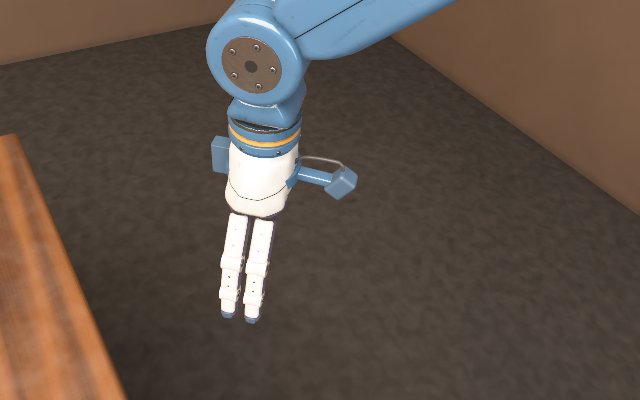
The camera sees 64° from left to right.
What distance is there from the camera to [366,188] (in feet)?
6.80

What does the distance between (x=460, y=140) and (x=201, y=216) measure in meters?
1.22

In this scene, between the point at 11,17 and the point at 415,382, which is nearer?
the point at 415,382

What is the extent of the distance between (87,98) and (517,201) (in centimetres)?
191.3

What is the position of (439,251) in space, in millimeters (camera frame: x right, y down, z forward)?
(434, 187, 1875)

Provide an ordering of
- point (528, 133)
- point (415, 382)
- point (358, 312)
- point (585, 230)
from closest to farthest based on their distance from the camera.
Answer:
point (415, 382)
point (358, 312)
point (585, 230)
point (528, 133)

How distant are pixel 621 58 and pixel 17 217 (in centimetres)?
206.2

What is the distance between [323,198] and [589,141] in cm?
116.6

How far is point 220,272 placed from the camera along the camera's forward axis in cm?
171.6

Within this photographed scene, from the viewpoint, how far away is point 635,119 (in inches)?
78.49

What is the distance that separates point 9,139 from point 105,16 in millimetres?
1830

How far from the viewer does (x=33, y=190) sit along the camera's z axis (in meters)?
0.89

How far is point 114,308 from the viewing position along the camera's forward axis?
5.197 feet

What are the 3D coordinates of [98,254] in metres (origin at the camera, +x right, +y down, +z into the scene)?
(-0.738, 0.182, 1.720)

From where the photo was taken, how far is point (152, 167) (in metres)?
2.04

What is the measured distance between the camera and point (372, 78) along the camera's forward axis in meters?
2.66

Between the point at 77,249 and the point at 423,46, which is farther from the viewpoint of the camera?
the point at 423,46

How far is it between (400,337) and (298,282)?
37.4cm

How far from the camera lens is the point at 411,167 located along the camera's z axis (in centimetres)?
219.1

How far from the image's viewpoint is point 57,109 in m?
2.23

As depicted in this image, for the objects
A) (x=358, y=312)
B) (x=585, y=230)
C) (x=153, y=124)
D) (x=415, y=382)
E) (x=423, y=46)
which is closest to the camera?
(x=415, y=382)

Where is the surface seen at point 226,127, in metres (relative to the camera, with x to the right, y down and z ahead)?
(-0.409, -0.317, 2.259)

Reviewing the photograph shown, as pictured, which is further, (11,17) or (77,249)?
(11,17)
